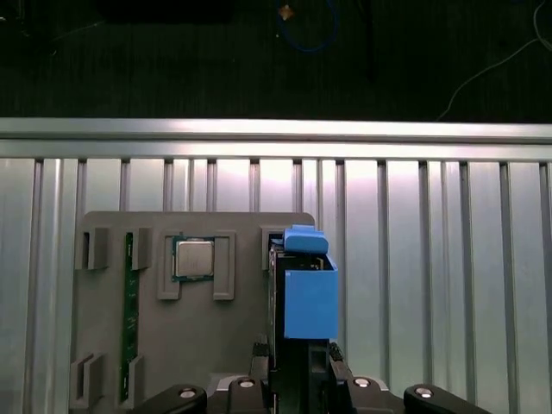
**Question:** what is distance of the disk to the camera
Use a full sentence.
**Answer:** Looking through the camera, the disk is about 12.5 centimetres away.

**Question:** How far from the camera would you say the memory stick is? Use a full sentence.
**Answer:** The camera is separated from the memory stick by 28.4 centimetres.

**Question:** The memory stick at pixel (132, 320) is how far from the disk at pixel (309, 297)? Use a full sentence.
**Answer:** The distance separating the disk and the memory stick is roughly 21.5 centimetres.

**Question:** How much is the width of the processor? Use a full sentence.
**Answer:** The width across the processor works out to 3.3 centimetres.

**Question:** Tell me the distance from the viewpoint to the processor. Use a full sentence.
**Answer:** The processor has a depth from the camera of 29.2 centimetres.

